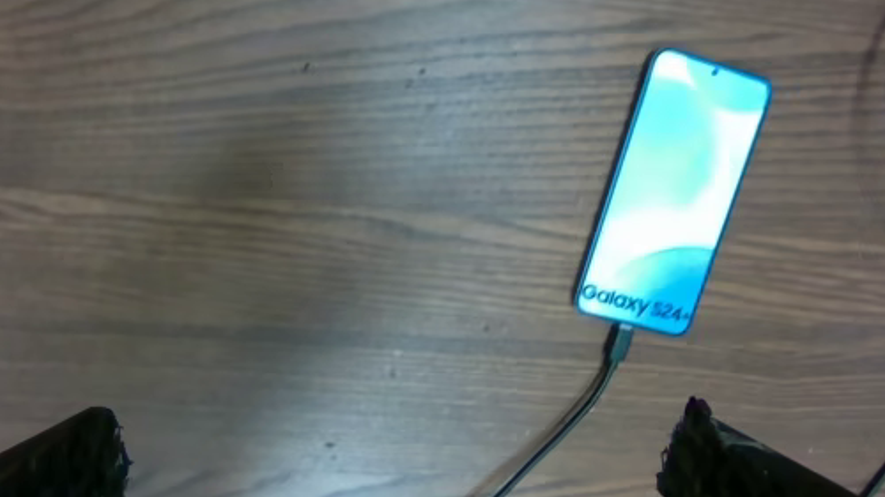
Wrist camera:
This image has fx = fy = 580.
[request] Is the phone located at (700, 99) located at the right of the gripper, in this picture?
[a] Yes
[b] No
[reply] [a]
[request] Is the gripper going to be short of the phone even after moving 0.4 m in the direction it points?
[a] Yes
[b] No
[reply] [b]
